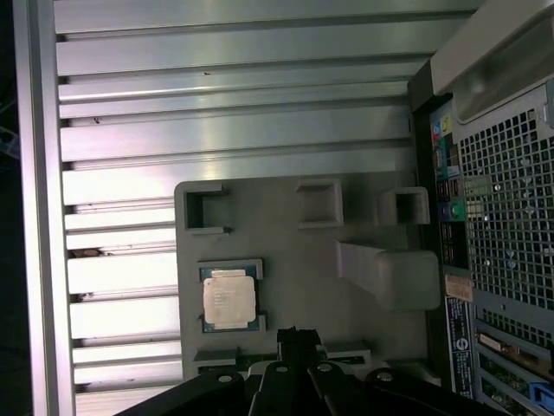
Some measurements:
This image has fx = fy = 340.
measured depth of the surface at [9, 167] (cm)	108.6
point-to-point distance the surface at [9, 167]–the surface at [141, 301] (cm)	109.7
Distance (the surface at [414, 260], the surface at [206, 172]) (cm)	20.3
the surface at [540, 307] range from camera (cm)	19.0
depth to the surface at [206, 172] (cm)	31.0
